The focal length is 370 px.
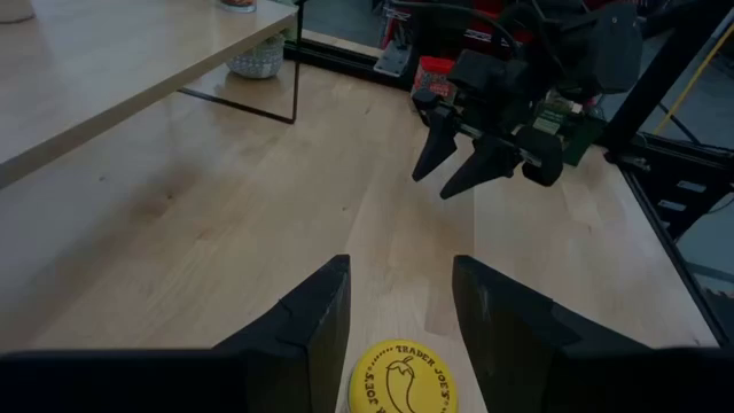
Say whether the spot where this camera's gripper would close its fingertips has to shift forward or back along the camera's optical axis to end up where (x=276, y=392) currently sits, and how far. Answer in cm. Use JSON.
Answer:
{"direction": "back", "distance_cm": 6.3}

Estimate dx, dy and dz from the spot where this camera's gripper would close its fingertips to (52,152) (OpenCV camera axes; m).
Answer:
(-0.170, -0.048, 0.076)

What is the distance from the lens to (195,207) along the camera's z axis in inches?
14.48

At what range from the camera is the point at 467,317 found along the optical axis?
0.307 feet

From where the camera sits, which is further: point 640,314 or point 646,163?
point 646,163

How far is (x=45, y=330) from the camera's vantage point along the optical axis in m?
0.255

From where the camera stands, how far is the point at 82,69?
23.6 cm

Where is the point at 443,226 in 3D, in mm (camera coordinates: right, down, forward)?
(82, 18, 412)

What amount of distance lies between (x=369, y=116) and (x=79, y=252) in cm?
40.3

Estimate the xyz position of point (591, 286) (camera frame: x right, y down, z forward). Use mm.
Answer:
(232, 79, 385)

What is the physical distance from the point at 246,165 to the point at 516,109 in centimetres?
30.3

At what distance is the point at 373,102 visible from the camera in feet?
1.998

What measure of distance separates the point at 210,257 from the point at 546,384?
0.315 metres

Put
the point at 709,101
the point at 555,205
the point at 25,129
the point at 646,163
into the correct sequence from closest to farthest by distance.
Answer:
the point at 25,129 < the point at 555,205 < the point at 646,163 < the point at 709,101

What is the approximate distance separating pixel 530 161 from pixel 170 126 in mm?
421

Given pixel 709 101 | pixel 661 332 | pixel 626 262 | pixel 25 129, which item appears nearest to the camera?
pixel 25 129

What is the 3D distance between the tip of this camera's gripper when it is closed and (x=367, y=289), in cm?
22.7

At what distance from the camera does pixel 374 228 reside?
391mm

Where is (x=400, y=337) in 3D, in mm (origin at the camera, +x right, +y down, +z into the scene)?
(26, 104, 301)

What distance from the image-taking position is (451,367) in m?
0.290

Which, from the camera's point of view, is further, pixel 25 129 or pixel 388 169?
pixel 388 169

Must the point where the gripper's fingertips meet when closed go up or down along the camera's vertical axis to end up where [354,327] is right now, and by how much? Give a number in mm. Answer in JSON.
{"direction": "down", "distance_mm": 76}

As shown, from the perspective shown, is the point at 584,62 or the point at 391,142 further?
the point at 391,142

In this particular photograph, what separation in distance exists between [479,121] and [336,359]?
0.355m

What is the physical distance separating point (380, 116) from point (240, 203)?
284mm

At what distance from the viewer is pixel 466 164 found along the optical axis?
14.98 inches

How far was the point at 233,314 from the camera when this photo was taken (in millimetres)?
290
